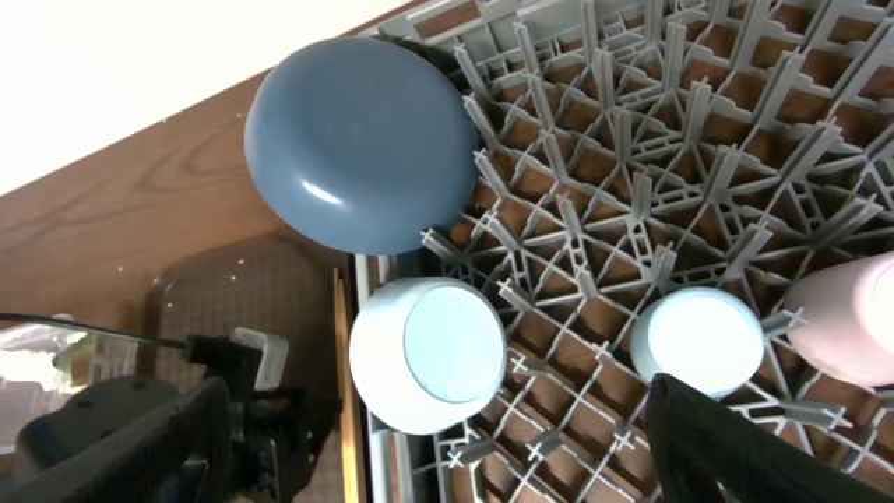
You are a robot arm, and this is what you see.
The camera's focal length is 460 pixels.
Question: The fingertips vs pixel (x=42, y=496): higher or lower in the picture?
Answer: higher

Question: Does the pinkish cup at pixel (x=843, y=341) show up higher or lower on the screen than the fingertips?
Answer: higher

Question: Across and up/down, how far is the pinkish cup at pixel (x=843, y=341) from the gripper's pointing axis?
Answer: right 21.6cm, down 7.5cm

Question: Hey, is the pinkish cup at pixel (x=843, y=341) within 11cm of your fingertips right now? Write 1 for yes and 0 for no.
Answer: 0

